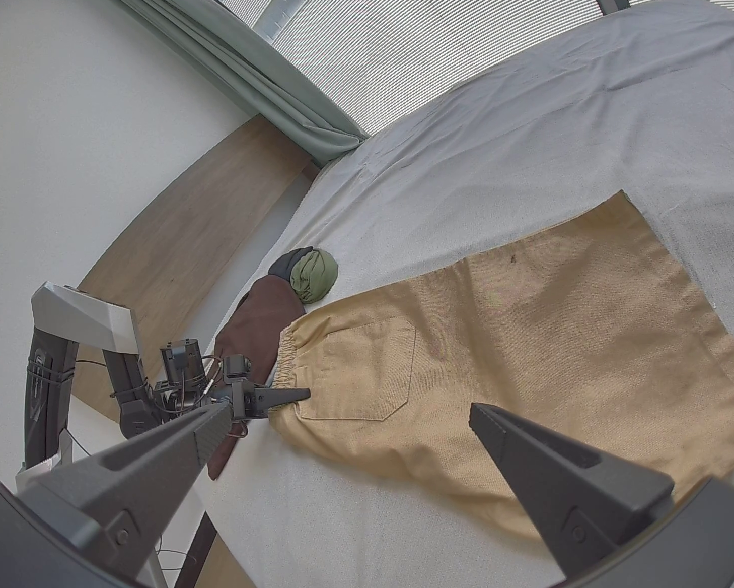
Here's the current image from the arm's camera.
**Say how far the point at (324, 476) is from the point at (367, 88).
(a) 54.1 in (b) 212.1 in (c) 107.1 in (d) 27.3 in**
a

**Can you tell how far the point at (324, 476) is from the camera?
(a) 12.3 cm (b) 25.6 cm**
b

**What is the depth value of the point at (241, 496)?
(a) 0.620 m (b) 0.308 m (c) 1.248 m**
b

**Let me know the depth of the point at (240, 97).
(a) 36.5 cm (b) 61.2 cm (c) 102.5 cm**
c

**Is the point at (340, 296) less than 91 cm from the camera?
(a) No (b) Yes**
b

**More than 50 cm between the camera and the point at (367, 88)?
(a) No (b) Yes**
b

